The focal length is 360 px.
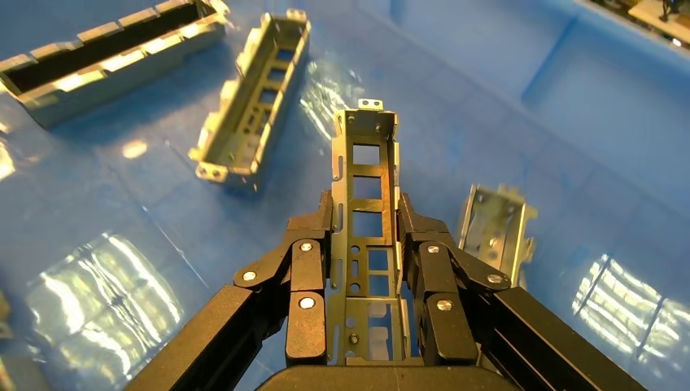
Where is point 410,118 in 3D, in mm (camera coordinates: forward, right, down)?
(295, 53, -67)

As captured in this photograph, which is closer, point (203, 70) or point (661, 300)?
point (661, 300)

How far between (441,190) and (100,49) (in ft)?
0.91

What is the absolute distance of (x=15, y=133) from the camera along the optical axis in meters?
0.24

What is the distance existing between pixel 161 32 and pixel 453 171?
267 mm

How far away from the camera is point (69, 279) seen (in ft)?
0.65

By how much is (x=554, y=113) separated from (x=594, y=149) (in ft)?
0.15

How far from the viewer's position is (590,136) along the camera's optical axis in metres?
0.31

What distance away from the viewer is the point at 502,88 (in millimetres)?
323

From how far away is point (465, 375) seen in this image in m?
0.06

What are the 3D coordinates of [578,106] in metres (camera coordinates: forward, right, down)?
(0.322, 0.211, -0.085)

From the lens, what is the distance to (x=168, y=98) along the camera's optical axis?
0.28 metres

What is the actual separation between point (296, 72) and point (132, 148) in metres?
0.13

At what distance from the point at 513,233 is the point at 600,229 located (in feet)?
0.31

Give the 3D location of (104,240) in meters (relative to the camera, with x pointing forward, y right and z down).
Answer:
(0.213, -0.147, 0.025)

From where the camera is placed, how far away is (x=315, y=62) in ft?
1.04

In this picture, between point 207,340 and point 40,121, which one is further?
point 40,121

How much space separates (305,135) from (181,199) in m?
0.10

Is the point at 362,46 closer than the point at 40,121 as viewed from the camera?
No

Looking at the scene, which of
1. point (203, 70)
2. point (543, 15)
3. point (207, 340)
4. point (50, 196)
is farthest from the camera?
point (543, 15)

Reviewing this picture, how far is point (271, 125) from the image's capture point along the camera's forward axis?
225mm

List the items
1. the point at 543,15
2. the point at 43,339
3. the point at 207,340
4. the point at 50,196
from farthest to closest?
the point at 543,15
the point at 50,196
the point at 43,339
the point at 207,340

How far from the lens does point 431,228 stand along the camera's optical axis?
0.405 feet
